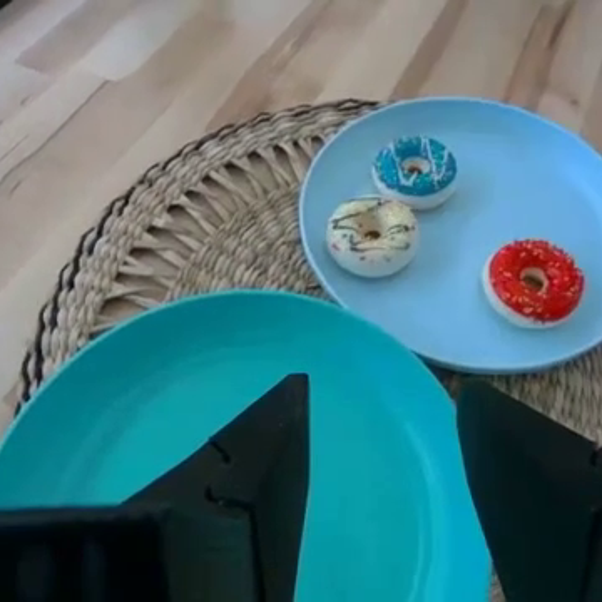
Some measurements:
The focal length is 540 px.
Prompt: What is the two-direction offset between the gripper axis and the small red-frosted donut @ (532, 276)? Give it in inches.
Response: The sideways and vertical offset from the gripper's axis to the small red-frosted donut @ (532, 276) is 3.6 in to the right and 1.1 in down.

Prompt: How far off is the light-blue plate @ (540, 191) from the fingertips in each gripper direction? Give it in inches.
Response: My fingers reach the light-blue plate @ (540, 191) once I move 4.3 in to the right, 0.3 in up and 9.3 in forward.

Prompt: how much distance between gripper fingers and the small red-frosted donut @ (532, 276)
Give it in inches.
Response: The straight-line distance between the gripper tips and the small red-frosted donut @ (532, 276) is 8.0 in.

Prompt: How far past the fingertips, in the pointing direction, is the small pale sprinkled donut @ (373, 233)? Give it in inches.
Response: The fingertips would come level with the small pale sprinkled donut @ (373, 233) after a forward move of 7.8 in.

